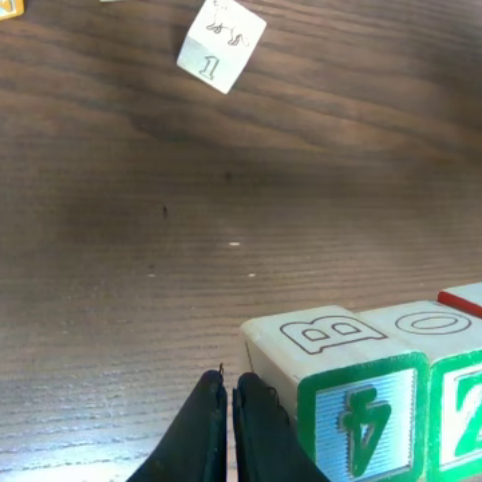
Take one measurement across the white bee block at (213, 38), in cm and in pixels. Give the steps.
Physical span ≈ 2.9 cm
Opposite edges: (192, 26), (248, 58)
Apparent span = sqrt((248 - 192)^2 + (58 - 26)^2) = 64 px
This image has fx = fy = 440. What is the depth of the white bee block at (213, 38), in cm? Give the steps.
Depth = focal length * physical span / apparent span = 440 * 2.9 / 64 = 19.9 cm
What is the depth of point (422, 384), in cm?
8.5
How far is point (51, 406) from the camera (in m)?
0.183
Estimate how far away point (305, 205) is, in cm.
23.6
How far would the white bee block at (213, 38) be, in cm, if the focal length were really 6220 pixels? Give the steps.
Depth = focal length * physical span / apparent span = 6220 * 2.9 / 64 = 281.8 cm
